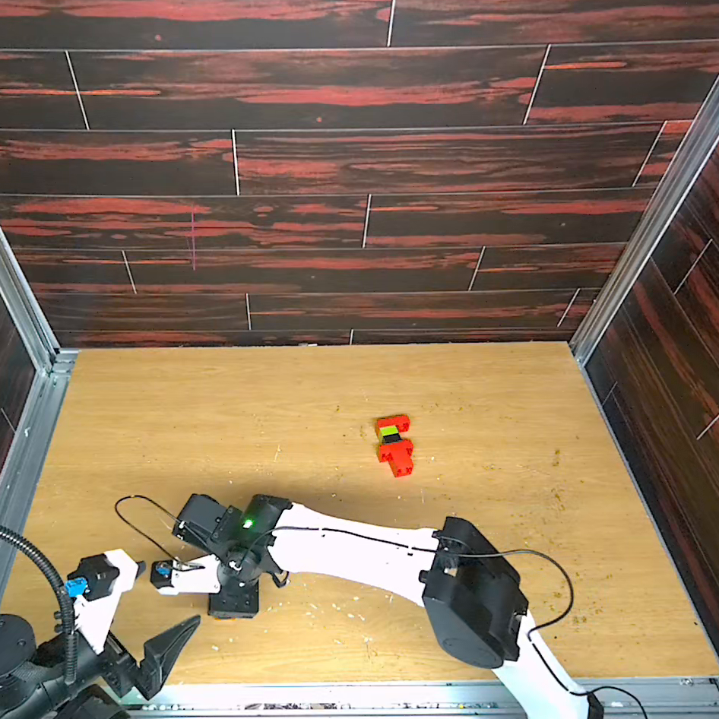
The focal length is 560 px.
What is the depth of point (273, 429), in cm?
111.1
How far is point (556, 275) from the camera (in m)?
1.100
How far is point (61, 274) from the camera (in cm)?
109.3
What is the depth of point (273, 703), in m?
0.815
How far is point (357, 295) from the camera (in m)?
1.134
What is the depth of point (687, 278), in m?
0.927
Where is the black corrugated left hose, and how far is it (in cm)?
(17, 545), 47.7 cm
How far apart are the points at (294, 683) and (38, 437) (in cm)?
68.3
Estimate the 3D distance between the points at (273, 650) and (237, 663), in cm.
5.7
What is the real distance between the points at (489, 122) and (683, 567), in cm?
80.4
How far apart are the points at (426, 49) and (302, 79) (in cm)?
17.6
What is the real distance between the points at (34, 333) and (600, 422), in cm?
118.9
